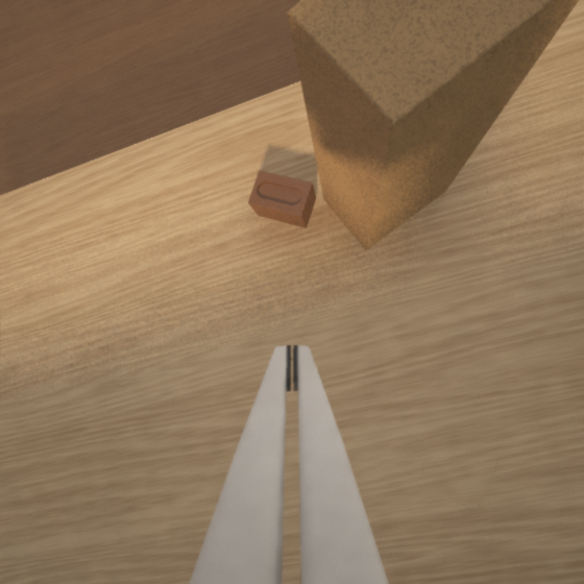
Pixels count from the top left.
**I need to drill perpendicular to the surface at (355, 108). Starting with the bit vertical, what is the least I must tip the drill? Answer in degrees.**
about 90°

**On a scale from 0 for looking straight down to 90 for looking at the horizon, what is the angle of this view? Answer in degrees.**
about 12°

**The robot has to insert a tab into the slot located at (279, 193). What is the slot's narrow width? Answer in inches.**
about 0.8 inches

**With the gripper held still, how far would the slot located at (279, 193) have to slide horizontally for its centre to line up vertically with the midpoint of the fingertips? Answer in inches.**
about 6.6 inches

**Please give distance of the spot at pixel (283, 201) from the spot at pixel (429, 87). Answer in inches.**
about 8.8 inches

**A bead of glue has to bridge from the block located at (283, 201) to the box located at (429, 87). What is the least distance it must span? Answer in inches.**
about 0.4 inches

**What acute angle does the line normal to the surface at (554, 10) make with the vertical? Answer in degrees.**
about 90°

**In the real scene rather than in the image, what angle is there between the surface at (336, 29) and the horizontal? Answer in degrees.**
about 0°

